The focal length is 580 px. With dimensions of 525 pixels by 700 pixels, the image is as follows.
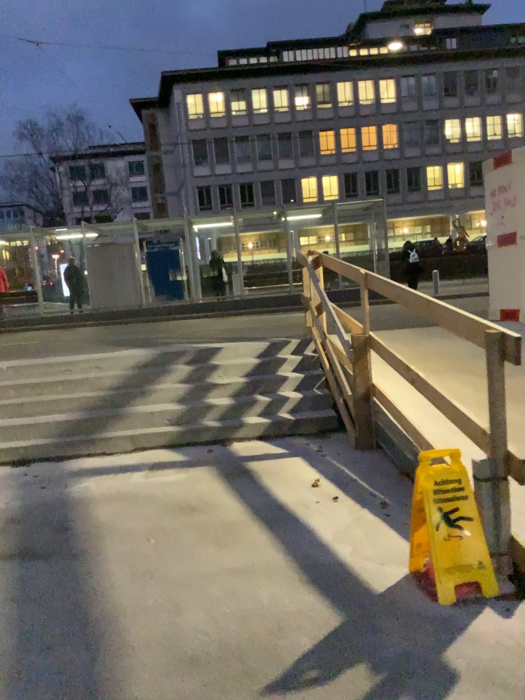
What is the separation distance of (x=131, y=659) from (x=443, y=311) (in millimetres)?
2245

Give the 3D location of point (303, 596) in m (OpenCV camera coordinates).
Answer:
(0.19, 1.16, 2.65)

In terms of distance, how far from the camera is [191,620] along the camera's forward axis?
2521mm

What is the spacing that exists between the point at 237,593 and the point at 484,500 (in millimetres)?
1224

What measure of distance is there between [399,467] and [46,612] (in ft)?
8.54

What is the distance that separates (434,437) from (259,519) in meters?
1.37

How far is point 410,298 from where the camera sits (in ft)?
11.6

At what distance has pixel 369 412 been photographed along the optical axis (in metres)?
4.88

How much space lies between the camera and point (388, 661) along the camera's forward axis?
83.1 inches

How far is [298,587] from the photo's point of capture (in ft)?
8.96

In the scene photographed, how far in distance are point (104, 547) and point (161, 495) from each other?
2.90ft

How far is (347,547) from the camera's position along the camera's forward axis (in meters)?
3.13

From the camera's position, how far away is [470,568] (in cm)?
252

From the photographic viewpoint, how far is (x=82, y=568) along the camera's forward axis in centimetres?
314

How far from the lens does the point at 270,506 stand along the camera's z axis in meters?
3.87

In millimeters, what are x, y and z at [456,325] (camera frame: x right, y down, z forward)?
(990, -86, 2936)

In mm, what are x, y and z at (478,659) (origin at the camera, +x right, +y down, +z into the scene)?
(790, 1152, 2107)
